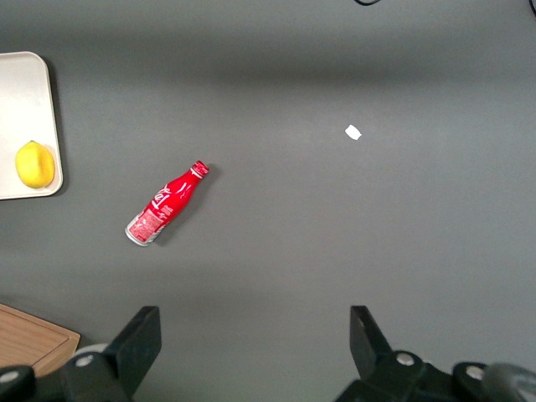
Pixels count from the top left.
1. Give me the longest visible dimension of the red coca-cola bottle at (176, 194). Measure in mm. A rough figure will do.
178 millimeters.
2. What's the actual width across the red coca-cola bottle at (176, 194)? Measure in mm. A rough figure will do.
Maybe 48 millimeters.
